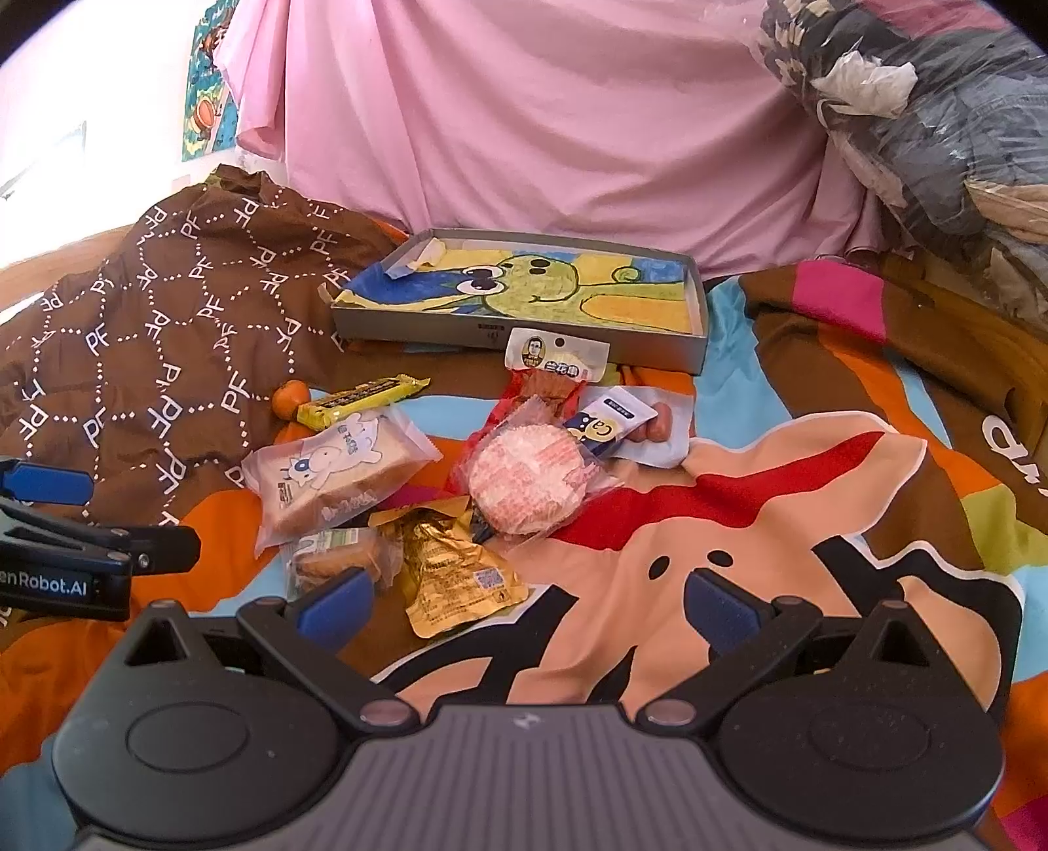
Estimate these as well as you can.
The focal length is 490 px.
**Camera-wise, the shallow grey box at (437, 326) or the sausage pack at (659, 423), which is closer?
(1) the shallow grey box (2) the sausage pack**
2

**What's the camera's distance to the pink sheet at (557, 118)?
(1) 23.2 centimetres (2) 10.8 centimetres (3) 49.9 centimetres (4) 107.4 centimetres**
3

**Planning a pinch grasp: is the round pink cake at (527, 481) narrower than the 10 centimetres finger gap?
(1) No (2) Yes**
2

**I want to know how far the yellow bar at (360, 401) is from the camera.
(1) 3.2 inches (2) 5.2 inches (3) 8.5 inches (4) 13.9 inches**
4

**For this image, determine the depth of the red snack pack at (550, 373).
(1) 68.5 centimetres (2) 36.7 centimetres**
2

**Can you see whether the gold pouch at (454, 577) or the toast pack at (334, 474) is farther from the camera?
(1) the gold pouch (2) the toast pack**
2

